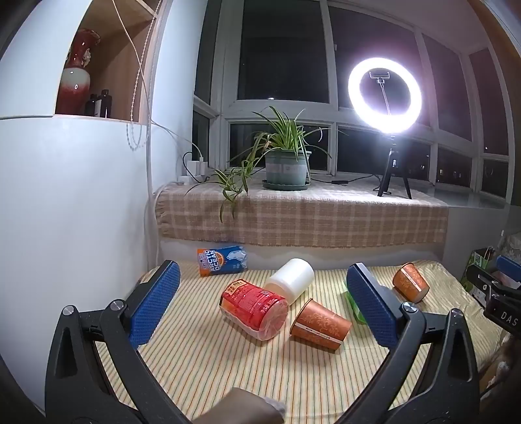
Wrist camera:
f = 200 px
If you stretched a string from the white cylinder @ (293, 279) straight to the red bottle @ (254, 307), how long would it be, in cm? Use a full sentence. The distance of the white cylinder @ (293, 279) from the red bottle @ (254, 307) is about 11.5 cm.
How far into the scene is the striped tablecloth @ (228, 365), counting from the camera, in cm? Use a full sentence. From the viewpoint of this photo, the striped tablecloth @ (228, 365) is 22.3 cm away.
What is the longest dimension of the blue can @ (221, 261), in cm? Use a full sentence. Measured end to end, the blue can @ (221, 261) is approximately 11.8 cm.
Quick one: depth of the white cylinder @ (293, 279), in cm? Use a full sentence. From the viewpoint of this photo, the white cylinder @ (293, 279) is 36.0 cm away.
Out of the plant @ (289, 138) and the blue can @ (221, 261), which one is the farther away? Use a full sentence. When the plant @ (289, 138) and the blue can @ (221, 261) are compared by camera distance, the farther is the plant.
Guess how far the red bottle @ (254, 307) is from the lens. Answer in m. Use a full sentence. The red bottle @ (254, 307) is at a depth of 0.269 m.
